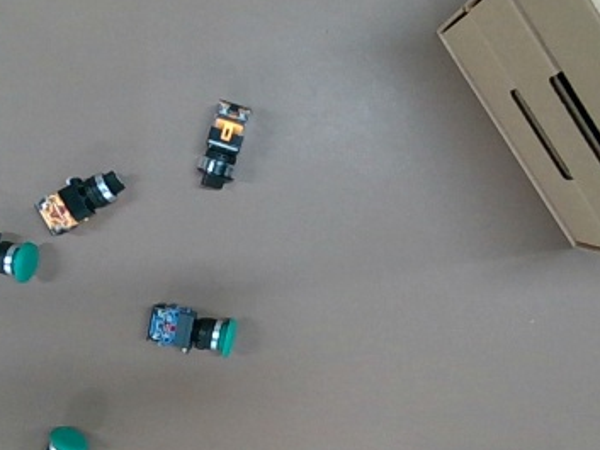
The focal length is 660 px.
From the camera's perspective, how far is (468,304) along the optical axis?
63.9cm

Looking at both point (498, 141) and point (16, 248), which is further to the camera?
point (498, 141)

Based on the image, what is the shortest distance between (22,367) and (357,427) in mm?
336

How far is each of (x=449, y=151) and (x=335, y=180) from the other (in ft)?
0.359

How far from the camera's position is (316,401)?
2.100 feet

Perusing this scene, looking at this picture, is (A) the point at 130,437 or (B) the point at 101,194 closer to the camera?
(B) the point at 101,194

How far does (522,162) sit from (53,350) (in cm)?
48.1

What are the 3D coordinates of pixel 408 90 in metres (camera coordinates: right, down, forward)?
(0.099, -0.122, 0.622)

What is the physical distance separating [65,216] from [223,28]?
0.222m

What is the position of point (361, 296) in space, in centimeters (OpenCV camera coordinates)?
(5.9, 6.9, 63.4)

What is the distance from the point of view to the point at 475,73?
0.597 meters

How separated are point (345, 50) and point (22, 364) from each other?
429 mm

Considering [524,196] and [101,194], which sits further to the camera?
[524,196]

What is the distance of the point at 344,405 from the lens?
2.105 ft

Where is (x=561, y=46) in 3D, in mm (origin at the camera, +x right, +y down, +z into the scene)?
(166, -112, 433)

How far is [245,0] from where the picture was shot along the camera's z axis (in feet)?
1.998

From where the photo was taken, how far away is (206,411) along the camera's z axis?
0.636m

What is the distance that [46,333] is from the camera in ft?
2.043

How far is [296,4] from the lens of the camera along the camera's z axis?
2.006ft

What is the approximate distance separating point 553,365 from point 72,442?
0.476 metres

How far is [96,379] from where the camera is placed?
2.061 ft
